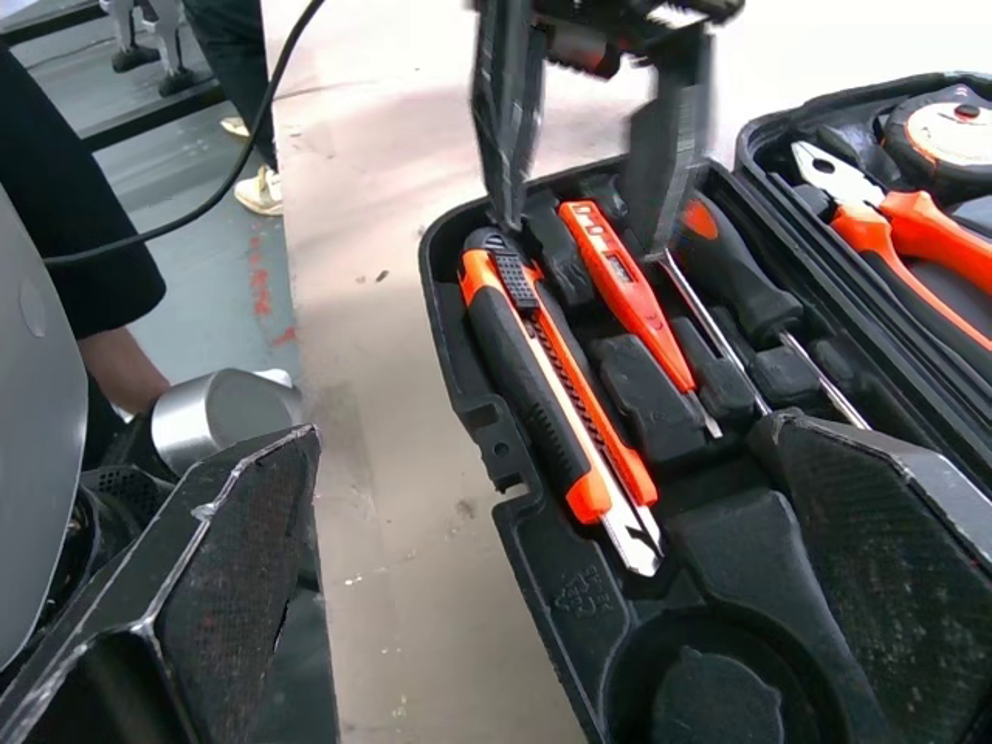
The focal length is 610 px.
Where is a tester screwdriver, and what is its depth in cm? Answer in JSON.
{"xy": [628, 289], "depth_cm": 23.4}
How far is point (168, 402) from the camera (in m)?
0.37
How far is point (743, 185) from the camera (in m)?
0.26
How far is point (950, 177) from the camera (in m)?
0.24
